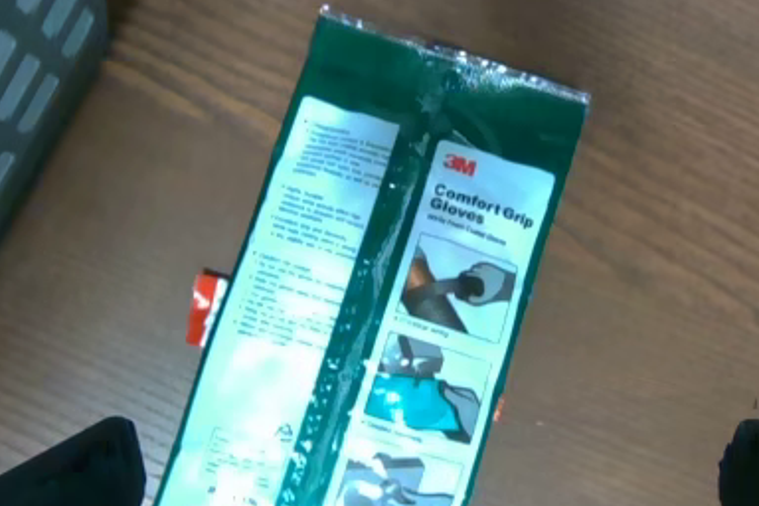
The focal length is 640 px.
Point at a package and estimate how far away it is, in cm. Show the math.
Pixel: (319, 477)
Endpoints: (225, 294), (505, 379)
Size in the image = √((505 - 225)² + (379 - 294)²) = 293 px
Physical size ≈ 13.5 cm
Depth = focal length × physical size / size in the image = 640 × 13.5 / 293 = 29.5 cm
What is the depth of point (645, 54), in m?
0.353
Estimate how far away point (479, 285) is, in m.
0.301
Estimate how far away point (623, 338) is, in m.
0.332
